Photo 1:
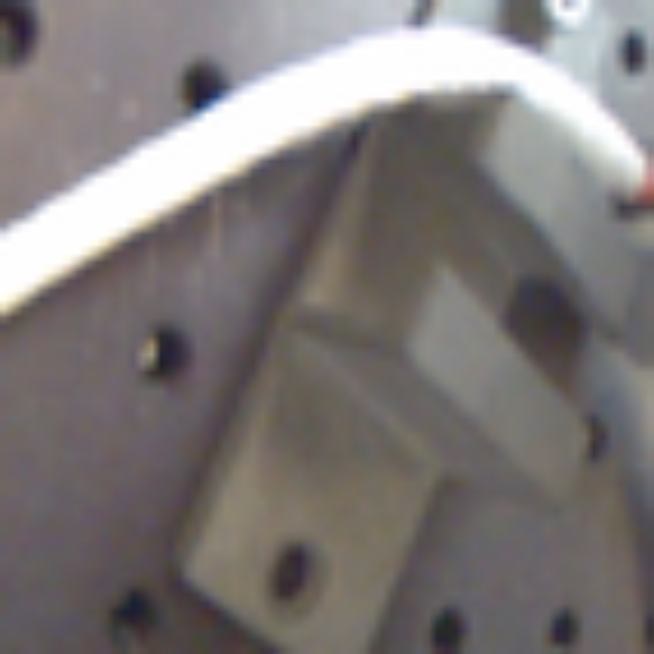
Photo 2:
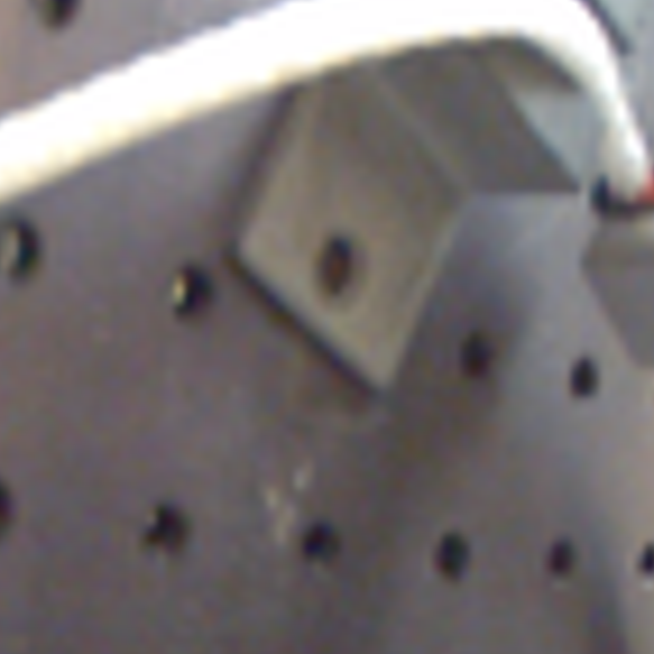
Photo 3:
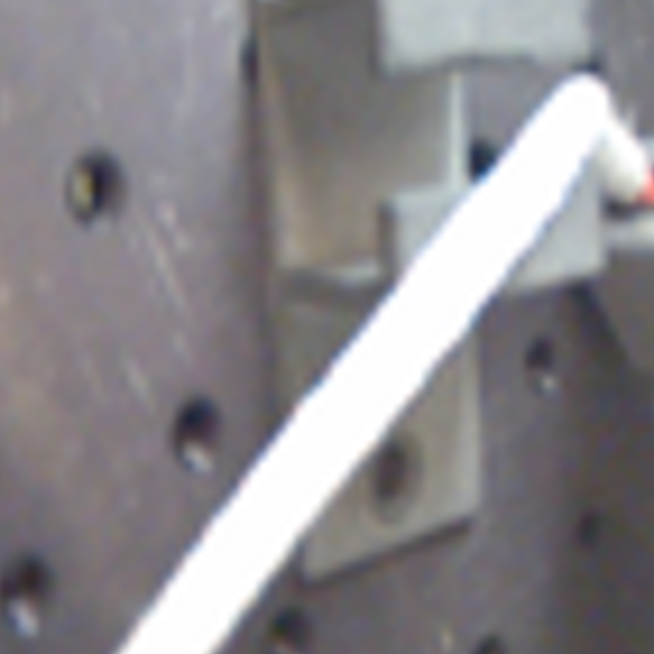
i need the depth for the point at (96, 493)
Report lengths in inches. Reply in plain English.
The point at (96, 493) has a depth from the camera of 4.1 in.
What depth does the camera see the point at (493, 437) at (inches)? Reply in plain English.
From the viewpoint of this photo, the point at (493, 437) is 5.3 in away.
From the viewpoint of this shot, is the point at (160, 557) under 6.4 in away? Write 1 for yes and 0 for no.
1
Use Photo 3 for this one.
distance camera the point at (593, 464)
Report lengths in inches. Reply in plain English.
Along the camera's viewing axis, the point at (593, 464) is 5.7 in out.
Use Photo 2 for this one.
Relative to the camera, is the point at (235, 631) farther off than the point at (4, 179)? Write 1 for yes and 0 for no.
1
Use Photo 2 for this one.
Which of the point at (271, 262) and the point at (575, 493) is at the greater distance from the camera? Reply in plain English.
Depth comparison of the point at (271, 262) and the point at (575, 493): the farther is the point at (575, 493).
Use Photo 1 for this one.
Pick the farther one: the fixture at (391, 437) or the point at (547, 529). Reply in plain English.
Checking the fixture at (391, 437) against the point at (547, 529), the farther from the camera turns out to be the point at (547, 529).
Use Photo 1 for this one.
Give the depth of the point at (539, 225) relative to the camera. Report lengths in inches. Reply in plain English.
Measured from the camera, the point at (539, 225) is 4.2 in away.
